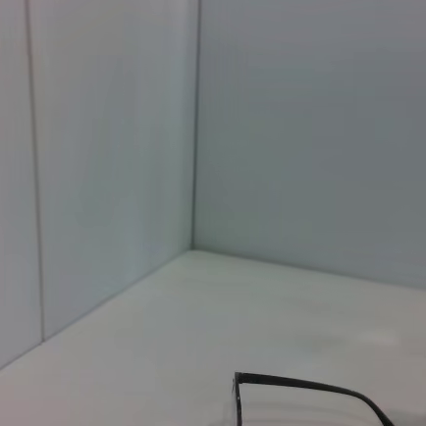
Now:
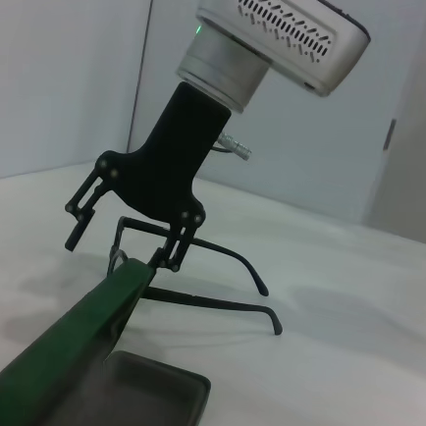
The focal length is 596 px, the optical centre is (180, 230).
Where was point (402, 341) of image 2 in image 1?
out of view
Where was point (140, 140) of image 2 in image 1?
[204, 231]
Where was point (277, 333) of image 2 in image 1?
out of view
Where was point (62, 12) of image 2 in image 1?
[121, 140]
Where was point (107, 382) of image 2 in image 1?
out of view
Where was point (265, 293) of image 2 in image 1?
out of view
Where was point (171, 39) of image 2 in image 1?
[221, 131]
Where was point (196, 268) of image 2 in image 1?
[310, 402]
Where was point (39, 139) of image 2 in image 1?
[115, 264]
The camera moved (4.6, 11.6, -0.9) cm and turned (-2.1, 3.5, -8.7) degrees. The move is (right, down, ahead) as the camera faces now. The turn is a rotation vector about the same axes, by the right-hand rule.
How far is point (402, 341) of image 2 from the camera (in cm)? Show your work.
Match in image 1: out of view, so can't triangulate
Depth ≈ 51.1 cm
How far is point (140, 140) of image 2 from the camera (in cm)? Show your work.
Match in image 1: (204, 231)
Lens distortion: small
Without the rotation = (204, 231) rotated by (2.1, -3.5, 8.7) degrees = (169, 210)
Parallax in y = 210 - 140 = 70 px
Pixels from centre = 210 - 230 = -20 px
Depth = (focal length * move down - pixels from centre * move ahead) / parallax = (596 * 11.6 - (-20) * (-0.9)) / 70 = (6913.6 - 18) / 70 = 6895.6 / 70 = 98.5 cm
